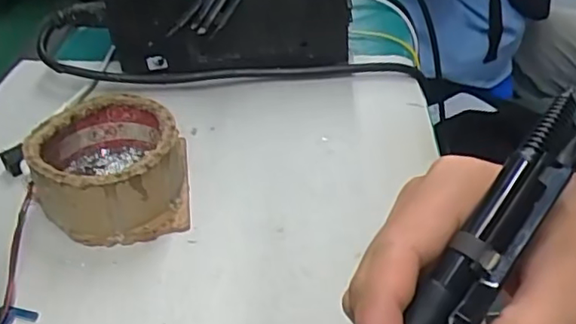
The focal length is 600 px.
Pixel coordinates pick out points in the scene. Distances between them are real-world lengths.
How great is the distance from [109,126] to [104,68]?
12.5 cm

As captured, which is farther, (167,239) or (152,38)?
(152,38)

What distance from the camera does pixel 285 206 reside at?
353mm

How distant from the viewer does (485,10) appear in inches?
35.97

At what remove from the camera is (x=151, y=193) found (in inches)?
13.08

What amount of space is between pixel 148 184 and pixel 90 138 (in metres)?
0.082

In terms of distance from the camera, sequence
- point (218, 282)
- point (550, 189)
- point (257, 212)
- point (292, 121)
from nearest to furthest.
point (550, 189), point (218, 282), point (257, 212), point (292, 121)

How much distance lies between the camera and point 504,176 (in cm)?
21.5

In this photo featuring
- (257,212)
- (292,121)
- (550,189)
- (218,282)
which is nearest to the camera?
(550,189)

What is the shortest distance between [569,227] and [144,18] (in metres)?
0.331

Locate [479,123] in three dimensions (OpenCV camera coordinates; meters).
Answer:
(0.261, -0.052, 0.808)

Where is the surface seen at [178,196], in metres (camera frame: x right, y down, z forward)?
(-0.066, 0.021, 0.357)

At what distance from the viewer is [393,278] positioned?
19.9cm

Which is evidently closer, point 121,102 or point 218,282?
point 218,282

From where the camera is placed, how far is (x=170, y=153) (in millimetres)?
335

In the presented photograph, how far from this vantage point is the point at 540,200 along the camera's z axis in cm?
20.9

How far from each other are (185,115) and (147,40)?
71 millimetres

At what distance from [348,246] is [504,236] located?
0.430 feet

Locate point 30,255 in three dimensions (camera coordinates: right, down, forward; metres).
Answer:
(-0.142, 0.051, 0.329)

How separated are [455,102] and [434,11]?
0.458 feet

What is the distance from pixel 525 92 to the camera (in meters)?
1.191

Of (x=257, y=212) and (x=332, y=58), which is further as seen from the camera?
(x=332, y=58)

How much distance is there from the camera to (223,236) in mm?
339
